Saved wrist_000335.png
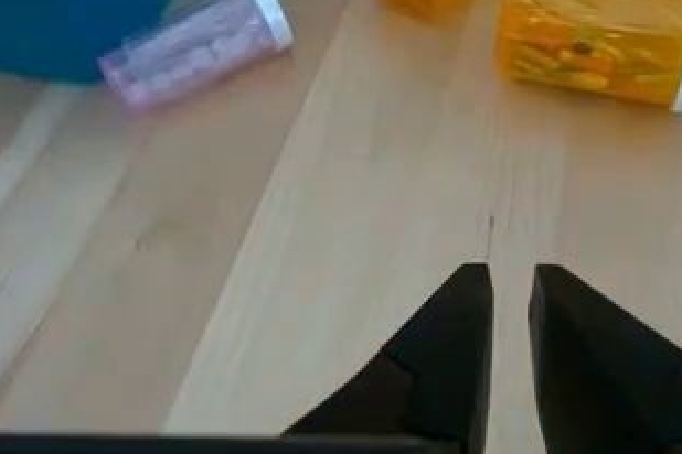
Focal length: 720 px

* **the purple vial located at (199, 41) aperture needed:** 2.5 centimetres
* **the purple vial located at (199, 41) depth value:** 24.3 centimetres
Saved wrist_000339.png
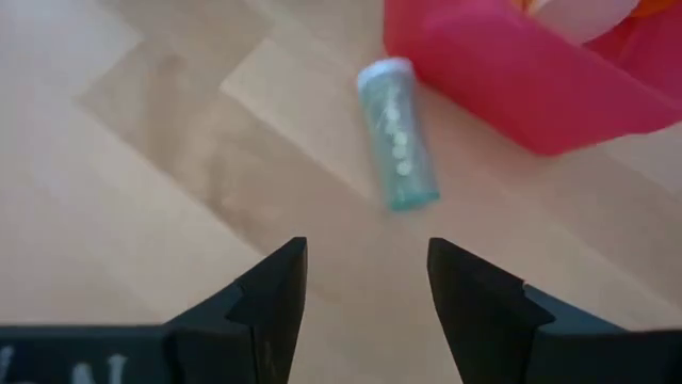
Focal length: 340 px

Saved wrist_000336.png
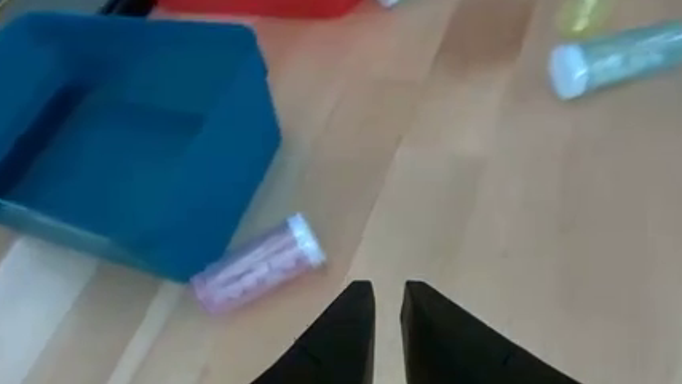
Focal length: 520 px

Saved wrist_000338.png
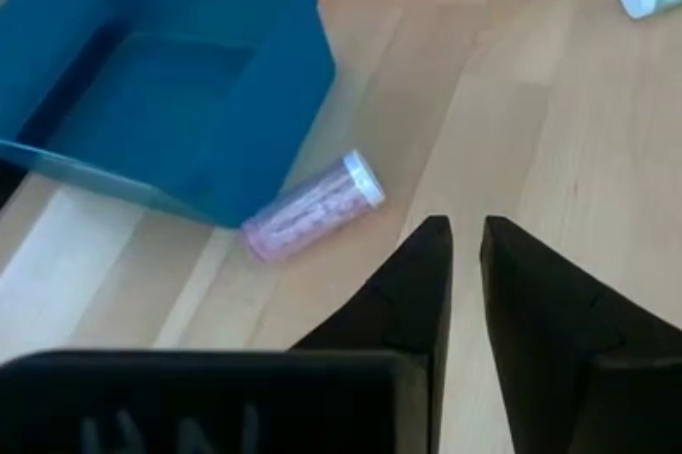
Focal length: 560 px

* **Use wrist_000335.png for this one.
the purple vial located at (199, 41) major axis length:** 6.3 centimetres
